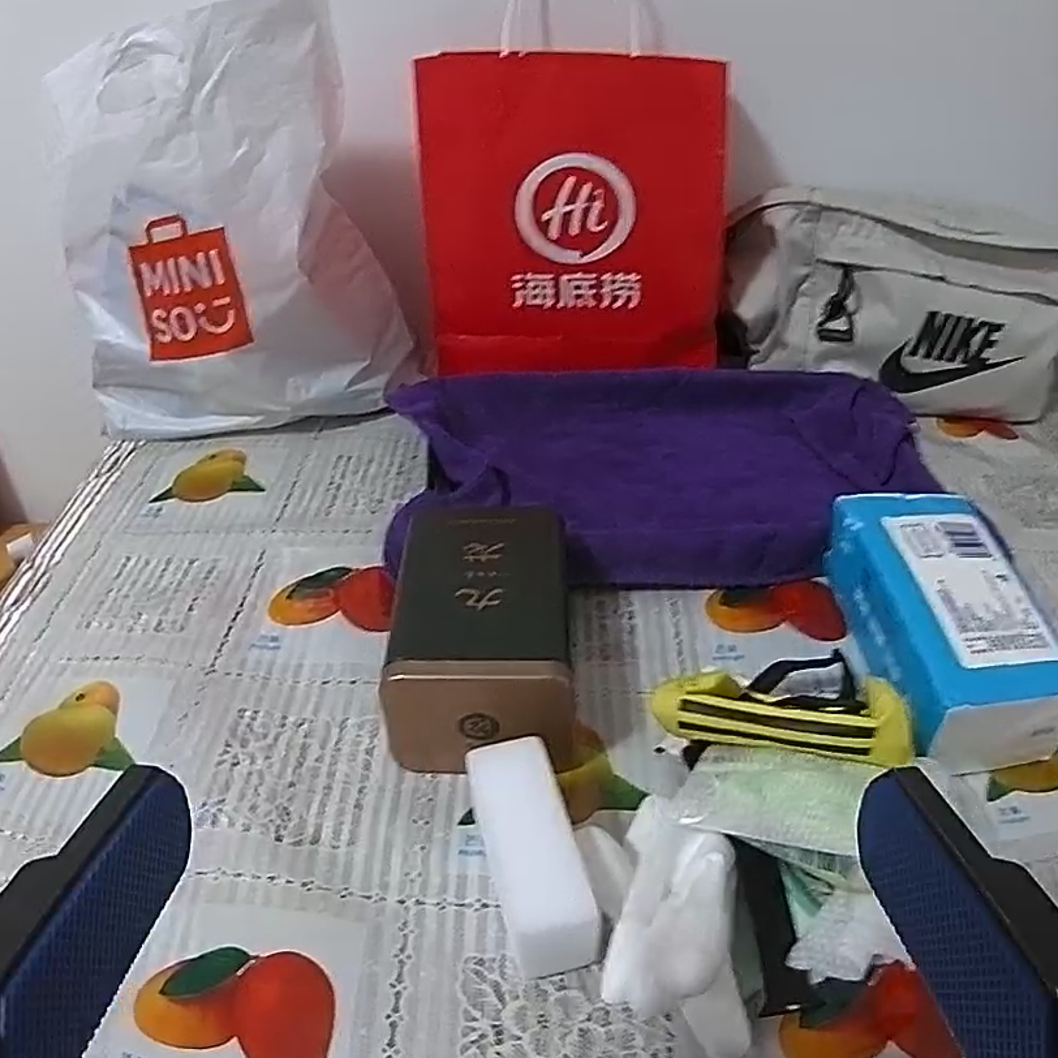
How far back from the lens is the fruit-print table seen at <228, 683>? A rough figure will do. 390 millimeters
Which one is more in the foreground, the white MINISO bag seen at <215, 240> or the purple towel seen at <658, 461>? the white MINISO bag
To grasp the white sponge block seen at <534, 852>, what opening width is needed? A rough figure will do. 32 millimeters
